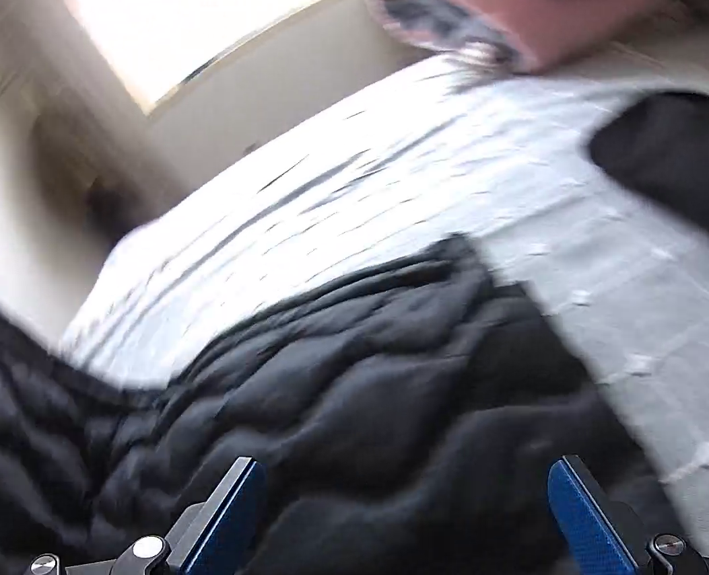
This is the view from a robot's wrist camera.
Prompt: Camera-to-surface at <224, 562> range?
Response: About 76 mm.

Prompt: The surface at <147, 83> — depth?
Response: Maybe 2035 mm.

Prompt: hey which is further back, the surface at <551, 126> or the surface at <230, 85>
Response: The surface at <230, 85>, it's more distant.

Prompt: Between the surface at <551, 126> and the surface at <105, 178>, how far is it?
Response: Just about 2197 mm.

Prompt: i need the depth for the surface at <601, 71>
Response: Its depth is about 575 mm.

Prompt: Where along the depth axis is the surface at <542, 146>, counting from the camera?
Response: I'd estimate 468 mm.

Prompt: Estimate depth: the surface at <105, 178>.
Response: It's 1925 mm away.

